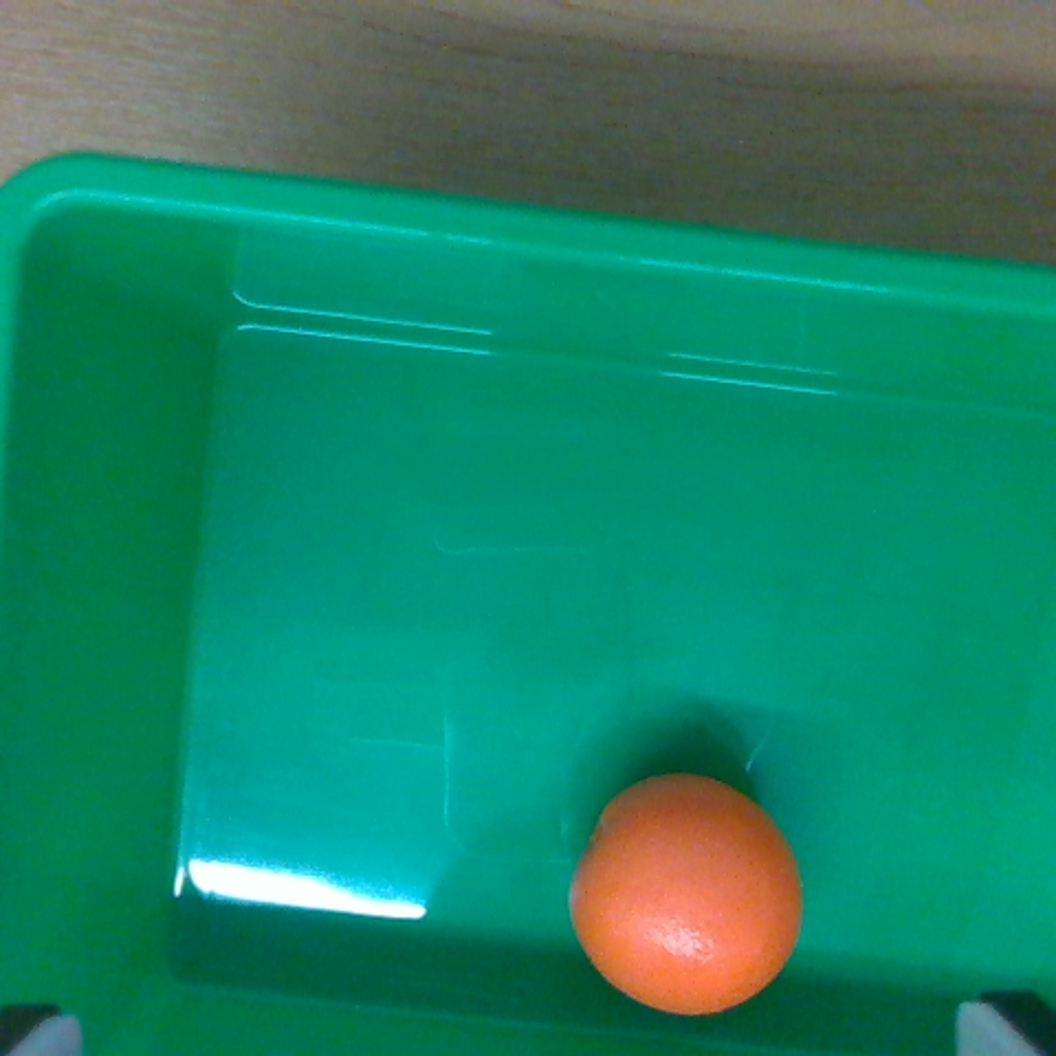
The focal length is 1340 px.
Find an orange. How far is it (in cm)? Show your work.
Pixel: (687, 889)
Edge pixels: (640, 1001), (738, 795)
Apparent size = √((738 − 640)² + (1001 − 795)²) = 228 px
Physical size ≈ 6.8 cm
Distance from the camera = focal length × physical size / apparent size = 1340 × 6.8 / 228 = 40.0 cm
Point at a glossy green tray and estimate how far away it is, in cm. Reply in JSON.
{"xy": [394, 522], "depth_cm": 44.3}
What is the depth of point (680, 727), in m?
0.455
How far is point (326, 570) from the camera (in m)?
0.445
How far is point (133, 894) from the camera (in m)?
0.428
